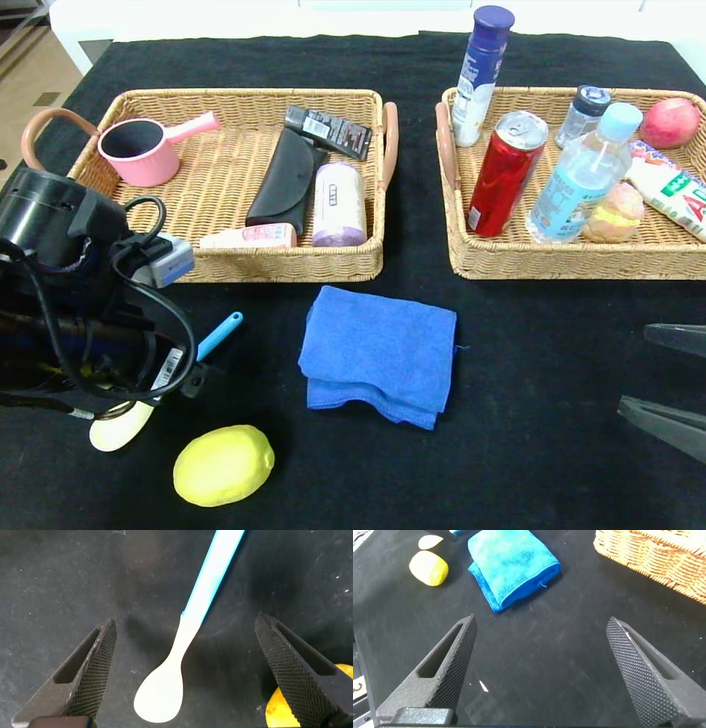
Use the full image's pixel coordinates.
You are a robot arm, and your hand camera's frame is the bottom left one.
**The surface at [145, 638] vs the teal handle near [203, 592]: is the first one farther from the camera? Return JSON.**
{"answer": true}

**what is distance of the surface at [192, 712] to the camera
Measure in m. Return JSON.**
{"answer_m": 0.18}

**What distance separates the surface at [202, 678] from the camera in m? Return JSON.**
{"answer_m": 0.16}

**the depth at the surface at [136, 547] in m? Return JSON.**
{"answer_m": 0.12}

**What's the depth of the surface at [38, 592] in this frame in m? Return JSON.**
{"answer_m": 0.13}

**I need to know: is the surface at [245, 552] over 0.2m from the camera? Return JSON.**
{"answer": false}

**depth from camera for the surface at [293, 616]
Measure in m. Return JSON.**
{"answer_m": 0.14}

